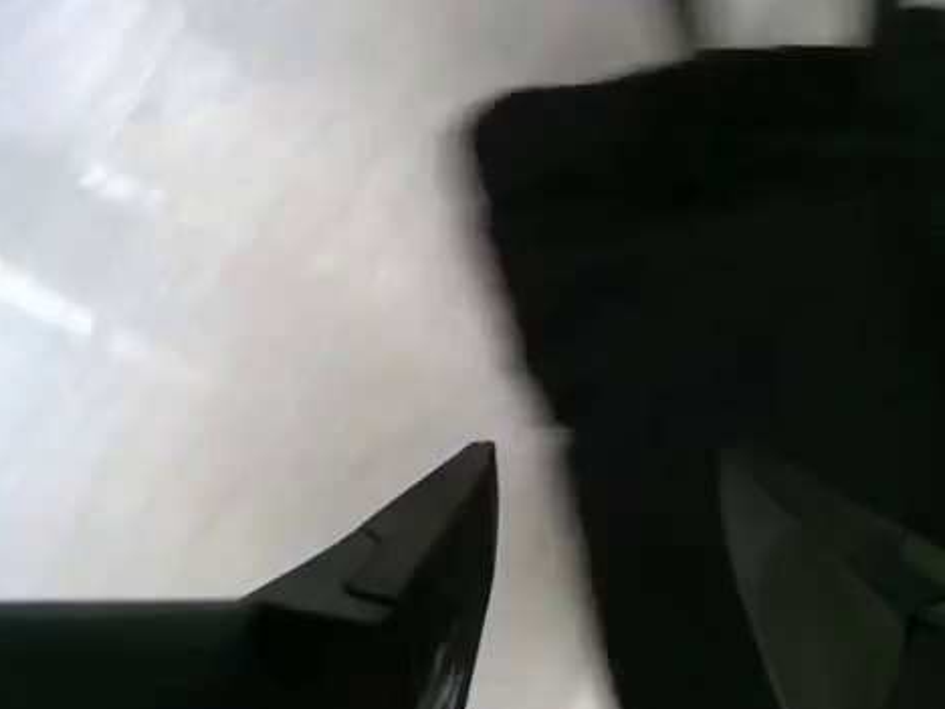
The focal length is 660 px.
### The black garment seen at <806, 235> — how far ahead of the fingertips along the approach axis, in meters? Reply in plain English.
The black garment seen at <806, 235> lies ahead of the gripper tips, along the gripper axis, by 0.092 meters.

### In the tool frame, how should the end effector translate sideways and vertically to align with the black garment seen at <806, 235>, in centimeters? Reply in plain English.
The sideways and vertical offset from the gripper's axis to the black garment seen at <806, 235> is 6.4 centimeters to the right and 2.4 centimeters up.

